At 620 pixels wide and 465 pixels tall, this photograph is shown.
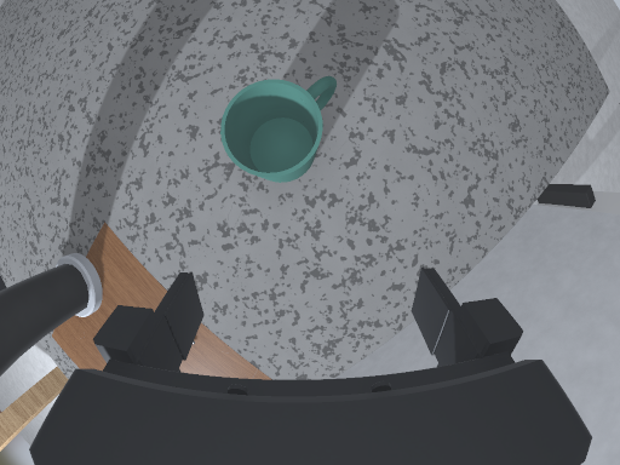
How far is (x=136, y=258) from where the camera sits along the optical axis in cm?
29.5

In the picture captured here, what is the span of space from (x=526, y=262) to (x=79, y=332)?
3.454 feet

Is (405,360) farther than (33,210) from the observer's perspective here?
Yes

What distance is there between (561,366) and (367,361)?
0.61m

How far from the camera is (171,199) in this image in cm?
28.7

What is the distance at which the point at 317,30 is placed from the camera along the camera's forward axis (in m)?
0.26

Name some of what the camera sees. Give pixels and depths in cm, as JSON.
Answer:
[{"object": "mug", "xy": [275, 127], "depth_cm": 27.5}]

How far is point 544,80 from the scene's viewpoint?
0.890 feet

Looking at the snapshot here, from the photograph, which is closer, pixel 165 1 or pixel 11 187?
pixel 165 1

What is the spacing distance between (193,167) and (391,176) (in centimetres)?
21.8

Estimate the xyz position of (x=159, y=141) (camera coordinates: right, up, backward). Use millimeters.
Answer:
(-174, 106, -276)

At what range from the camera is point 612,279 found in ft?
1.13

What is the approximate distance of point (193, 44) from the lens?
260 mm

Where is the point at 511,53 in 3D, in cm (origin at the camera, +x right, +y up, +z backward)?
(29.1, 25.8, -26.6)

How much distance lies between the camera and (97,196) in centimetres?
28.3

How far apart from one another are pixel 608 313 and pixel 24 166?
110.5 cm

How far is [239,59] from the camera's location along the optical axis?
0.27m

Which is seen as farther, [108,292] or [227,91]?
[108,292]
